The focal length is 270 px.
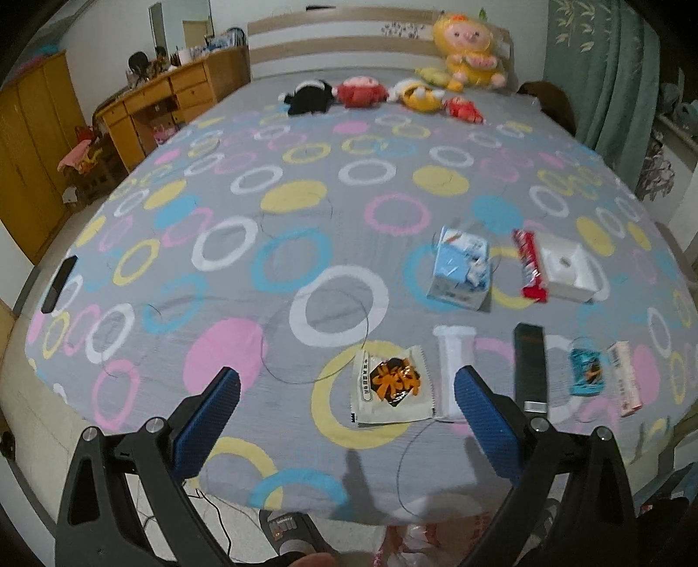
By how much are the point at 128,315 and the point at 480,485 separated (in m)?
0.48

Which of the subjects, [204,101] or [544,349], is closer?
[544,349]

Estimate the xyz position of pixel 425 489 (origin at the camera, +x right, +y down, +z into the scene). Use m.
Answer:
(0.069, 0.169, 0.178)

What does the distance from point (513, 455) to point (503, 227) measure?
1.282ft

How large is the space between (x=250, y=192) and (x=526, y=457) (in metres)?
0.51

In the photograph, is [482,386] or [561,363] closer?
[482,386]

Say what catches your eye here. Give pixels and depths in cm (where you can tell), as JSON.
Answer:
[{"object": "dark box", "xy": [529, 367], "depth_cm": 21.6}, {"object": "white-and-orange snack packet", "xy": [391, 386], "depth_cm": 23.2}, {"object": "red wrapper", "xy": [530, 264], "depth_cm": 29.2}, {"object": "white box", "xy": [567, 266], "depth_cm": 28.6}, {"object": "wooden desk", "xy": [179, 99], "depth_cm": 112.1}, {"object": "white wrapper", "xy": [454, 371]}]

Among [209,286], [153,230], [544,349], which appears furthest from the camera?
[153,230]

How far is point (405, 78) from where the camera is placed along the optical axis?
3.568ft

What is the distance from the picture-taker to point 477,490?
0.559ft

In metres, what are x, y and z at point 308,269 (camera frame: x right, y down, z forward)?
(-0.046, -0.029, 0.326)

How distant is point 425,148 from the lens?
52.3 centimetres

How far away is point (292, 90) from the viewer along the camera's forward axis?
0.99 m

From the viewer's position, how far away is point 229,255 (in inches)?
13.79

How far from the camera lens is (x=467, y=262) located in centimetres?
26.9

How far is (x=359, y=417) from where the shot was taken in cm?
22.2

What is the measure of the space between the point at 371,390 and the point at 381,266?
152 mm

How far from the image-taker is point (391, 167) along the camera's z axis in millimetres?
469
